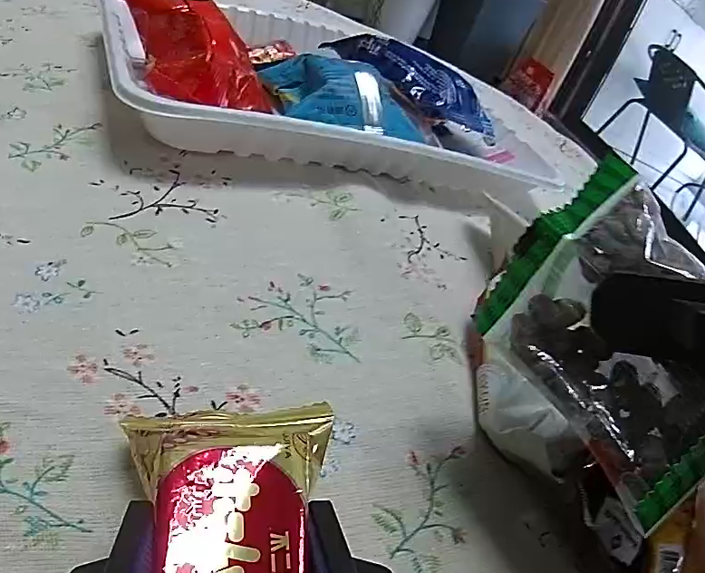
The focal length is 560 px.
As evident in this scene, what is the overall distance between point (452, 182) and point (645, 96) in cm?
283.3

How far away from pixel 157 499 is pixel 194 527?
11 millimetres

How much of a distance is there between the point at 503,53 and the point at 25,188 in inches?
98.69

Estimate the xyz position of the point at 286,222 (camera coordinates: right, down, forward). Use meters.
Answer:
(-0.028, -0.028, 0.240)

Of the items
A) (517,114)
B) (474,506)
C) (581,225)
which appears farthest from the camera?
(517,114)

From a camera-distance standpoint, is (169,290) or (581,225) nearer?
(581,225)

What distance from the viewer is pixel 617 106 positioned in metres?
2.64

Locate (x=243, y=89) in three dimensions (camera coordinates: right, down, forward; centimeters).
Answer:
(-4.9, -9.7, 25.9)

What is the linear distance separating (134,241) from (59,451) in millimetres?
92

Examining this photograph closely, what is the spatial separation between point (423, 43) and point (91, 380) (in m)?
2.59

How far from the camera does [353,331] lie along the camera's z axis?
205mm

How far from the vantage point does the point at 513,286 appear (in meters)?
0.14

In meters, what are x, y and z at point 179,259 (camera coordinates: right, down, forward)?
(-0.062, -0.011, 0.198)

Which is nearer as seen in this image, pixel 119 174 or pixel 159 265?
pixel 159 265

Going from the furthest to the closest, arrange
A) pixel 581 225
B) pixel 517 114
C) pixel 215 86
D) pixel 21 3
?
pixel 517 114 > pixel 21 3 > pixel 215 86 > pixel 581 225

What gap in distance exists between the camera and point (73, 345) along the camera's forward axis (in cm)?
15.3

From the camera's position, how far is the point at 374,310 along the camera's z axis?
0.716ft

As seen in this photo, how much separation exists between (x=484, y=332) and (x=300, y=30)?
0.34m

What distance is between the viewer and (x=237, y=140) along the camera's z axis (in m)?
0.25

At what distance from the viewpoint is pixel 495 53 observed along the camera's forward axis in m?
2.32

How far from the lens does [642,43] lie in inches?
95.17

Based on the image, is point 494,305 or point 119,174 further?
point 119,174

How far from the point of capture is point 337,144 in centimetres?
27.1
